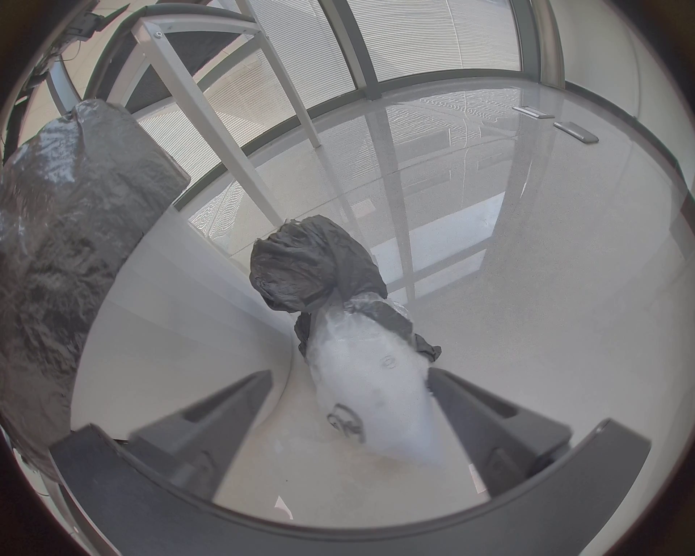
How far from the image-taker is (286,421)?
15.1 centimetres

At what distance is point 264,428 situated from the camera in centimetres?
15.3

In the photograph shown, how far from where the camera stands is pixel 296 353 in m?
0.191

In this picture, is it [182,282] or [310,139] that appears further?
[310,139]

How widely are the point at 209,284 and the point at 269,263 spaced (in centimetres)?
4.4

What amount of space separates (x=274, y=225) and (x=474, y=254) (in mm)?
316

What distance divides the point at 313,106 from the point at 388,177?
939 mm

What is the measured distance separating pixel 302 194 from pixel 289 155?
336 mm

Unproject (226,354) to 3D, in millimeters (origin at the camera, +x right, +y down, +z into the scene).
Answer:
(-82, 52, 107)

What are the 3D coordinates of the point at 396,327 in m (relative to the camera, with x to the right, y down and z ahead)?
(0.030, 0.031, 0.112)

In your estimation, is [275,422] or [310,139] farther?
[310,139]

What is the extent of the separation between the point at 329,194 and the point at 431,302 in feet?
0.862

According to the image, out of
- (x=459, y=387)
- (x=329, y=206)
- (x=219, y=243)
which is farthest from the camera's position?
(x=219, y=243)

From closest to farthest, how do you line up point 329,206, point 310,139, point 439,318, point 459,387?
point 459,387 → point 439,318 → point 329,206 → point 310,139

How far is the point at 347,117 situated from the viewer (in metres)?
0.632

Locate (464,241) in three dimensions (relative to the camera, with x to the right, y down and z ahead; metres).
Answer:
(0.130, -0.040, 0.186)

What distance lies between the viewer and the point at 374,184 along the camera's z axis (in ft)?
0.981

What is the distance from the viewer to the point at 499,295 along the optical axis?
0.144 m

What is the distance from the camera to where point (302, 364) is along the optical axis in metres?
0.181

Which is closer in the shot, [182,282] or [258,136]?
[182,282]

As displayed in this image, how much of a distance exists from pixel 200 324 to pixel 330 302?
85 mm

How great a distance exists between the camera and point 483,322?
13.9 cm

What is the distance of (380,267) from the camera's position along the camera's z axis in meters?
0.207
